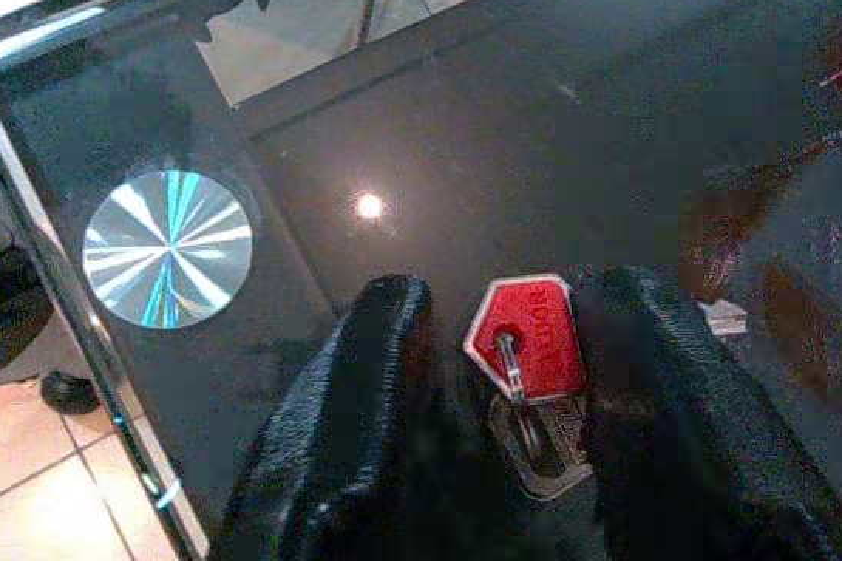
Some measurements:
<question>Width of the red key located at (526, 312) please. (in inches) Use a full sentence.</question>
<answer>A grasp on the red key located at (526, 312) requires a jaw opening of about 0.7 in.</answer>
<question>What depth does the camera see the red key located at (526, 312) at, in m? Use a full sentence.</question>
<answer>Seen from the camera, the red key located at (526, 312) lies at a depth of 0.096 m.</answer>
